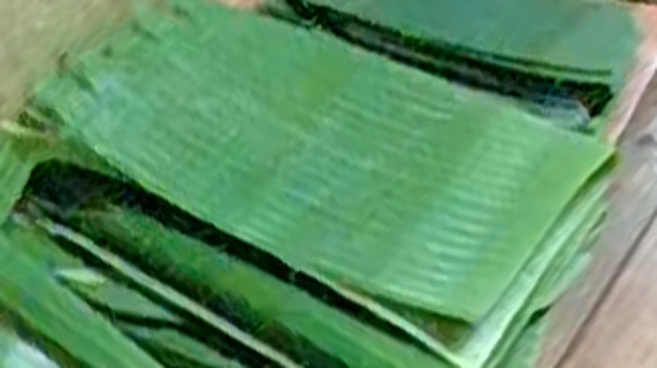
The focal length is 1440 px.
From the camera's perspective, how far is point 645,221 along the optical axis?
1330 millimetres

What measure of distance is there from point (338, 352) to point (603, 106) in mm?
271

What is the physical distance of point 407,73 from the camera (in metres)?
0.890

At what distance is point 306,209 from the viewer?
2.574 feet

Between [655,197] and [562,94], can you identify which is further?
[655,197]

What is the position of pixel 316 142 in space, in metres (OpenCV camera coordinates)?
(-0.007, -0.024, 0.831)

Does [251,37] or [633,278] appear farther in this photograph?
[633,278]

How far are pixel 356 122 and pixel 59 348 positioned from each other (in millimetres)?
233

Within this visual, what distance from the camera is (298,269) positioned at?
2.481ft

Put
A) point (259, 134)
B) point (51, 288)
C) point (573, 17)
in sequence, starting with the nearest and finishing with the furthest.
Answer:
point (51, 288), point (259, 134), point (573, 17)

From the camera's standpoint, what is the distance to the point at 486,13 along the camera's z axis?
98.0 cm

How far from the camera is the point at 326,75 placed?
87.9cm

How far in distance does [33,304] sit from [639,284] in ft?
2.273

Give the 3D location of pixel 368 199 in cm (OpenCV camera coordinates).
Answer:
(2.2, 0.8, 79.6)

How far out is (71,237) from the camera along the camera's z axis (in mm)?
762

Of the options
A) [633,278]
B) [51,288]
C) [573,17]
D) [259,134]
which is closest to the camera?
[51,288]

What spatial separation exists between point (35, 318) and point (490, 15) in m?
0.407

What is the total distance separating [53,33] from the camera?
83.3cm

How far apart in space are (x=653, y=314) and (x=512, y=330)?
515 millimetres

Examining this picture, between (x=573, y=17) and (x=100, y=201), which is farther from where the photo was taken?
(x=573, y=17)

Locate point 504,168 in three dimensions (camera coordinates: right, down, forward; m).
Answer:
(0.100, -0.009, 0.832)

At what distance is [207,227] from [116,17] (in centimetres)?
18.4

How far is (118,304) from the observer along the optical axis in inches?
29.23
